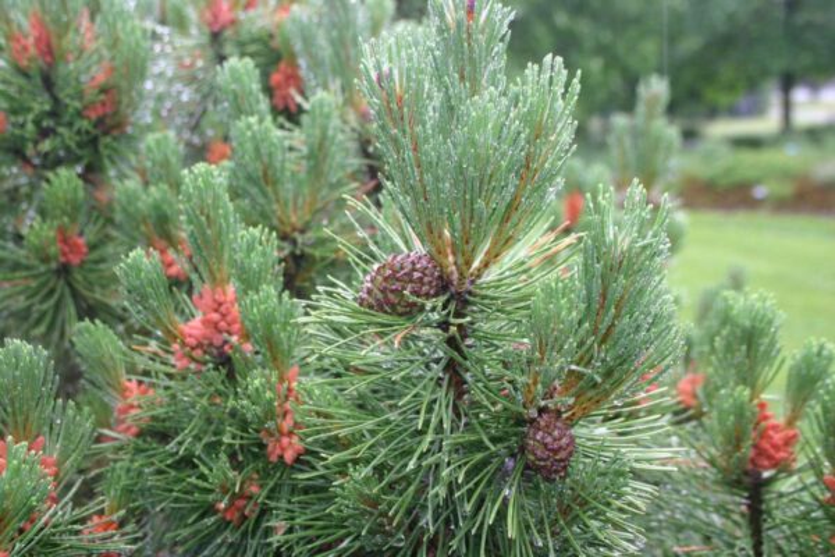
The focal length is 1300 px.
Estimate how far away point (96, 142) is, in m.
0.78
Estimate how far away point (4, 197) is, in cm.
78.0
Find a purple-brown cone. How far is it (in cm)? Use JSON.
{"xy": [401, 284], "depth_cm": 55.1}
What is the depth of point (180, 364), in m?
0.61
